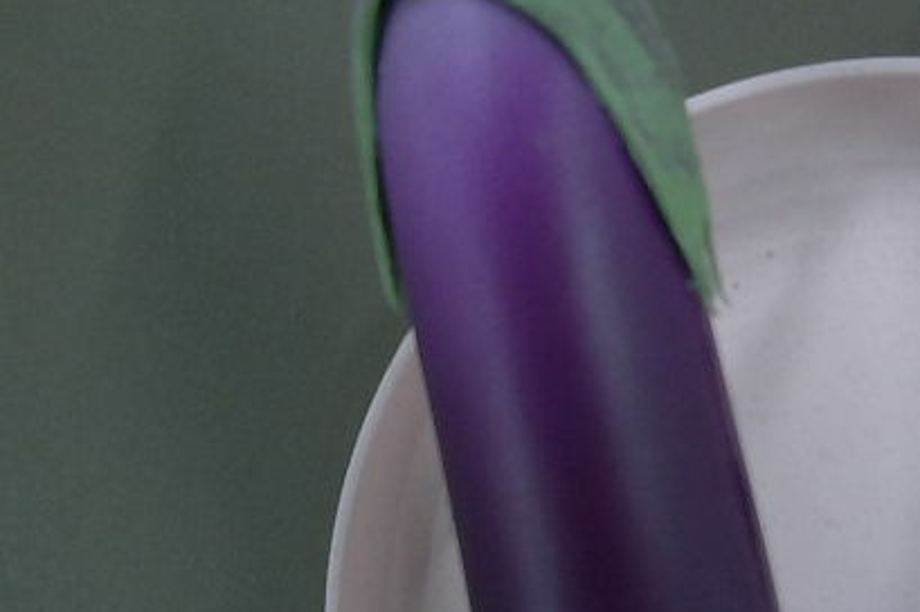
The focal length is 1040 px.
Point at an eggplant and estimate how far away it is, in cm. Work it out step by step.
Pixel: (540, 266)
Edge pixels: (423, 372), (706, 318)
Size in pixels = sqrt((706 - 423)^2 + (372 - 318)^2) = 288 px
Physical size: about 3.6 cm
Depth = focal length * physical size / size in pixels = 1040 * 3.6 / 288 = 13.0 cm
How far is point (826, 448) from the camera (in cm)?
20.7
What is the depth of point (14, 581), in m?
0.236
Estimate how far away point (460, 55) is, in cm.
12.4
